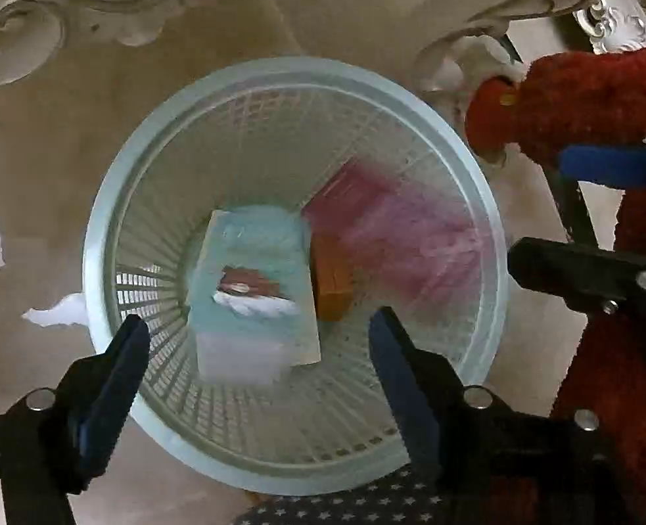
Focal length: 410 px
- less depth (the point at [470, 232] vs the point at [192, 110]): the point at [192, 110]
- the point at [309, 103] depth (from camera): 24.6 cm
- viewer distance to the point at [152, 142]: 18.8 cm
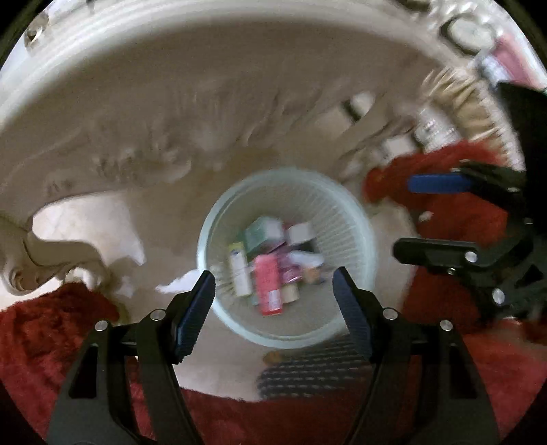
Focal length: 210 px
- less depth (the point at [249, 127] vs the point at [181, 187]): the point at [249, 127]
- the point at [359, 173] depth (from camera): 56.2 cm
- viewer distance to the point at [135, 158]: 16.0 cm
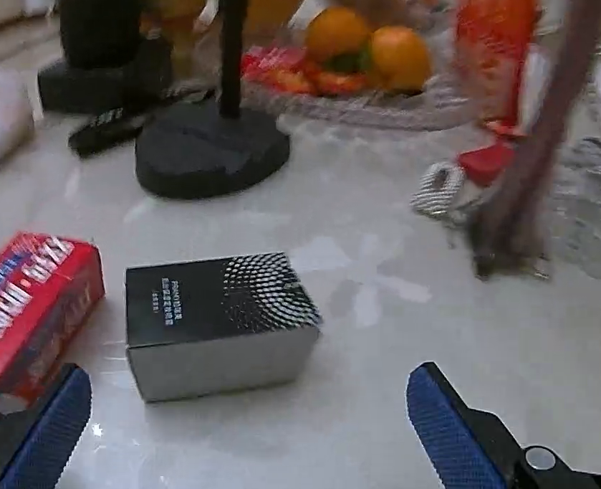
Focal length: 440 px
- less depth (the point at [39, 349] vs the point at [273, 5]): the point at [39, 349]
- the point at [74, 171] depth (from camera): 28.0 cm
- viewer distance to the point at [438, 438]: 9.2 cm
